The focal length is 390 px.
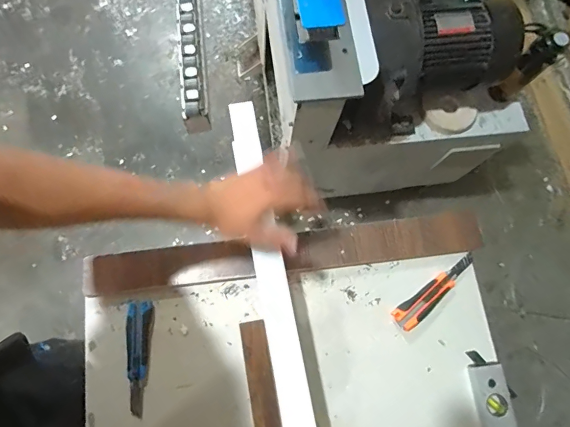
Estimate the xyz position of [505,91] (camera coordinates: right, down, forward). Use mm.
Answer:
(567, -314, 1020)

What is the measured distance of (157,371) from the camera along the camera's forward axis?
2.147ft

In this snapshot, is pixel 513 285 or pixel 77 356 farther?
pixel 513 285

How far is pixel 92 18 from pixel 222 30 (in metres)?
0.577

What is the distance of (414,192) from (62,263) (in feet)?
4.519

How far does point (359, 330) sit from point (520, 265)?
43.73 inches

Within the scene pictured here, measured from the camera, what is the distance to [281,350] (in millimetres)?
653

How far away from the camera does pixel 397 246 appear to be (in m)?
0.721

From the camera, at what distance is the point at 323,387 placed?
670mm

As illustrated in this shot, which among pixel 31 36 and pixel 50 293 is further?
pixel 31 36

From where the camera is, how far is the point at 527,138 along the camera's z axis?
1.645 metres

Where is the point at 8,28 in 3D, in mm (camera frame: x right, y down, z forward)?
(-1215, -813, 1659)

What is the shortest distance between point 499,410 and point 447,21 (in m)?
0.774

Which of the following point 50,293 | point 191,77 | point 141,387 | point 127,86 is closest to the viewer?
point 141,387

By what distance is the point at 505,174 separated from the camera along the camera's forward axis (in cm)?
158.5

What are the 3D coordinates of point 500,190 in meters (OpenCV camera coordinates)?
(0.852, -0.093, 1.576)

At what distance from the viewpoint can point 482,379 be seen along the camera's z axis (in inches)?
25.97

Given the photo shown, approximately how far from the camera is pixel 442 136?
1060 millimetres

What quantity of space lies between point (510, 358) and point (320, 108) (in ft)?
3.934

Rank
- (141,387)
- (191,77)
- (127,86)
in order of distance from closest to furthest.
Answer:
(141,387), (191,77), (127,86)

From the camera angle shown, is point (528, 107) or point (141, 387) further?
point (528, 107)

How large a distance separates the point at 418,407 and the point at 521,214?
1.179 metres

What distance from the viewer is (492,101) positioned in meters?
1.091
